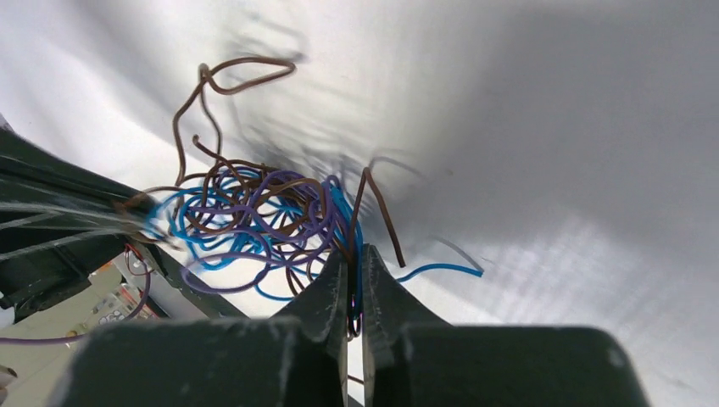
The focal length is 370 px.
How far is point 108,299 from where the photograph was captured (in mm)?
904

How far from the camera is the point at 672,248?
84 millimetres

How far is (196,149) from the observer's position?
0.20 meters

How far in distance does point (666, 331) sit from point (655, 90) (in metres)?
0.07

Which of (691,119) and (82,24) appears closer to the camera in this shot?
(691,119)

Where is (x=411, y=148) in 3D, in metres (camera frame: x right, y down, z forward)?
(0.017, -0.017, 0.113)

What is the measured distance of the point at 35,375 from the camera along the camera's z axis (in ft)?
2.72

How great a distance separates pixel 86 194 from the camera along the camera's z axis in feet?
0.55

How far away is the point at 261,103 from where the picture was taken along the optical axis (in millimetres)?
142

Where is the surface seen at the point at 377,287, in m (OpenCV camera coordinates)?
(0.005, 0.022, 0.094)

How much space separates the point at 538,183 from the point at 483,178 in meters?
0.01

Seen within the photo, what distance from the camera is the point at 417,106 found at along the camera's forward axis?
0.335 ft

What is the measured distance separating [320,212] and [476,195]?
0.07 m

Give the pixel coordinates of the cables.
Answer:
(255, 216)

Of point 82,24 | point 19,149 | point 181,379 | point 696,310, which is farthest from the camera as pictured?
point 82,24

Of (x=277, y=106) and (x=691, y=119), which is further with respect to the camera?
(x=277, y=106)

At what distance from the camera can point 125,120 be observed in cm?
23.6

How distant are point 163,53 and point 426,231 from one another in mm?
136
